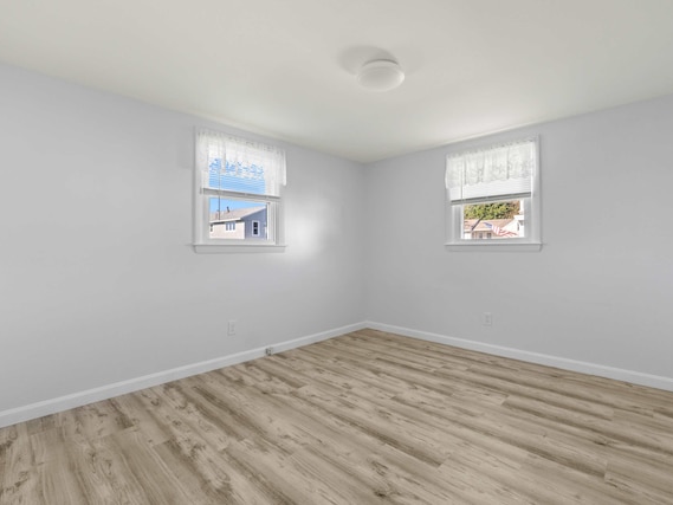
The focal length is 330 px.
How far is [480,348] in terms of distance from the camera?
3632 millimetres

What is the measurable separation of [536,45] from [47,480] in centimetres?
358

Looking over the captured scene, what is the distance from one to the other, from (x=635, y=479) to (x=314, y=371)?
2.29 metres

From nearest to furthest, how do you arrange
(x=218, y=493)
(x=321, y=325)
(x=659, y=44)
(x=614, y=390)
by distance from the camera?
(x=218, y=493) < (x=659, y=44) < (x=614, y=390) < (x=321, y=325)

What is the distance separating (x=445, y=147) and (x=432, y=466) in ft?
10.9

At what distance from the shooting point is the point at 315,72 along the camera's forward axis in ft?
7.72

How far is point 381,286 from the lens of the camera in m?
4.64

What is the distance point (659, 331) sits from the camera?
2.62 meters

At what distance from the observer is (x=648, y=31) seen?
71.6 inches

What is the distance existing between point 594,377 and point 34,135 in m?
4.76

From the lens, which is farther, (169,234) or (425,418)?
(169,234)

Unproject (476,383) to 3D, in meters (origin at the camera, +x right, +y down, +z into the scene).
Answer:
(1.19, 1.11, 2.80)

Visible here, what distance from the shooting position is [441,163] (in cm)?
398

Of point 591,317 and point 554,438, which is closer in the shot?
point 554,438

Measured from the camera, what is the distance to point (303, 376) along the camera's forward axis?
3.04 m

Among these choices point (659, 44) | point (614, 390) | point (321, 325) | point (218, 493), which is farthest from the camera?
point (321, 325)

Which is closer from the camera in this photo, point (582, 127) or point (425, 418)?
point (425, 418)

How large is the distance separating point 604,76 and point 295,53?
218cm

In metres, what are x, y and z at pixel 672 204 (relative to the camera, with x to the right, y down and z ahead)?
(2.68, -0.39, 2.56)

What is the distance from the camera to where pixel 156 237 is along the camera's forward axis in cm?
292

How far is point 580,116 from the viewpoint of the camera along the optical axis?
2.98 meters

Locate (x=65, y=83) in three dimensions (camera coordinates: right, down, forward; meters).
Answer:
(-1.96, -1.23, 2.51)

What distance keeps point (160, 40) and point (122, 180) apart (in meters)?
1.19
